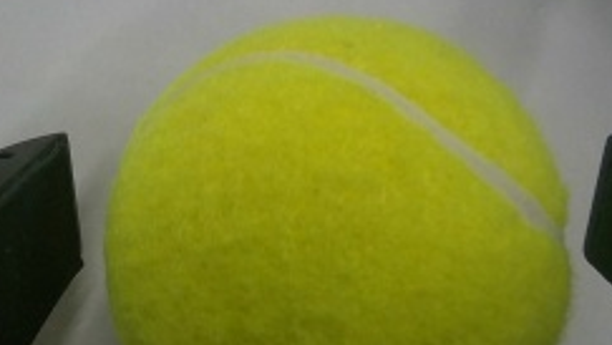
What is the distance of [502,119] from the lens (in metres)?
0.07

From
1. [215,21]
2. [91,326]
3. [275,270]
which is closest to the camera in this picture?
[275,270]

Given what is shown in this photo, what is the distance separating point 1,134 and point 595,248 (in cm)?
11.3

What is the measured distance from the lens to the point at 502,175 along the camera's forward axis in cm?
6.1

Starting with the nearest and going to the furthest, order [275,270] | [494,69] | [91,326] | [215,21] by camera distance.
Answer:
[275,270] < [91,326] < [215,21] < [494,69]

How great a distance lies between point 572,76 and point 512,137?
0.11 m

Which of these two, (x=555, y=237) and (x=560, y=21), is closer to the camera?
(x=555, y=237)

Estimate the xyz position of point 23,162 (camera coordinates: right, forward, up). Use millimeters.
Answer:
(-41, 76, 1)

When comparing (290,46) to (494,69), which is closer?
(290,46)

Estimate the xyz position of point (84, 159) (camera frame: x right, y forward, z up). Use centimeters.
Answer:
(-4.5, 10.9, 0.3)

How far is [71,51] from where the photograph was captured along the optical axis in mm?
115

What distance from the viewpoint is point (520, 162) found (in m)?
0.06

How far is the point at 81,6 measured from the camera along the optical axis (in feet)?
0.39

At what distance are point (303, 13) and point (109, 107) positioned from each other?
55mm

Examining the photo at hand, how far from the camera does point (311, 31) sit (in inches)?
2.70

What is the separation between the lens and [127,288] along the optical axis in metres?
0.06

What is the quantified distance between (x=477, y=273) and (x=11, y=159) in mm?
65

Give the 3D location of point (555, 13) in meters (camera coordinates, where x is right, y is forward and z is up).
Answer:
(0.076, 0.169, 0.049)

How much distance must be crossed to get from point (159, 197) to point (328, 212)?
0.02 metres

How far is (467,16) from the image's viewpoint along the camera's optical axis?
15.7 cm

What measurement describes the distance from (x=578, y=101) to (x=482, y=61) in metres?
0.03

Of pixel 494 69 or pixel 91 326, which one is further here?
pixel 494 69

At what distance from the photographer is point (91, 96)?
11.4 cm
